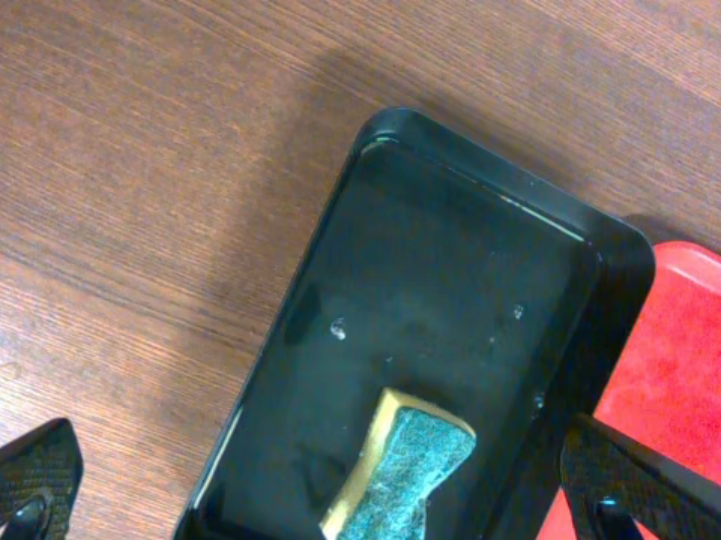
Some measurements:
Prompt: How far across, left or right, is the black tray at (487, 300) from the jaws?
Response: Around 102 millimetres right.

Prompt: How far away along the pointing direction is the black tray from the gripper fingertips?
Response: It's 191 millimetres.

